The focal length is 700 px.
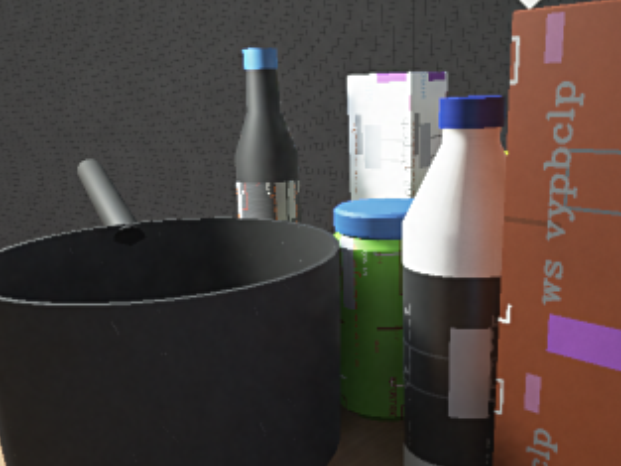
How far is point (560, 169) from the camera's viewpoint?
0.852 feet

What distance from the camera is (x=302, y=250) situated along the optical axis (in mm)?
446

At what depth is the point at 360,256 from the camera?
39.7 centimetres

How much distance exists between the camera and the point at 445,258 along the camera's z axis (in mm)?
315

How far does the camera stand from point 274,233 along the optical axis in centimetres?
46.4

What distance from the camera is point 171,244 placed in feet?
1.592

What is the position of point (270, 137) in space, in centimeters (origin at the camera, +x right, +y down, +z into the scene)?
(-3.6, -8.5, 64.6)

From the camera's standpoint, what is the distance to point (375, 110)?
672 mm

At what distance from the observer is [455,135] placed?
322 millimetres

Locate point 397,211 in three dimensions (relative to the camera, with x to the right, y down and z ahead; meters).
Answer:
(0.049, -0.012, 0.398)

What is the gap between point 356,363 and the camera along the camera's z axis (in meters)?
0.413
